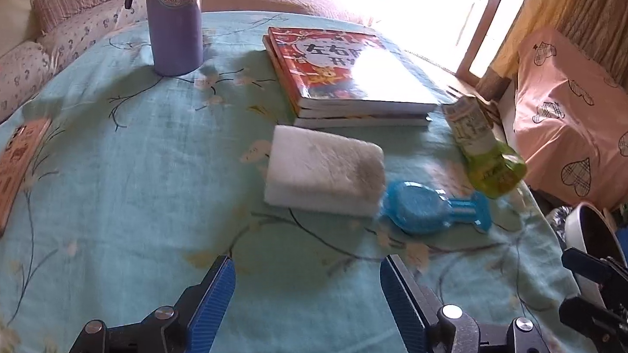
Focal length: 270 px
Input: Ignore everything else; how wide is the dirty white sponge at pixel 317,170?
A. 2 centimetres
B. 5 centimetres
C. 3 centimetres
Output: B. 5 centimetres
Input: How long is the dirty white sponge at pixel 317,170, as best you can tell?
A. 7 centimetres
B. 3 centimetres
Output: A. 7 centimetres
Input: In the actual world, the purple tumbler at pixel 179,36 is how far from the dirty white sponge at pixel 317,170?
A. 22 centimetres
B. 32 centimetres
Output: A. 22 centimetres
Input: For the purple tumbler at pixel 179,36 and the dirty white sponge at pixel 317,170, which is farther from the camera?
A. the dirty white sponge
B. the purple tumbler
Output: B. the purple tumbler
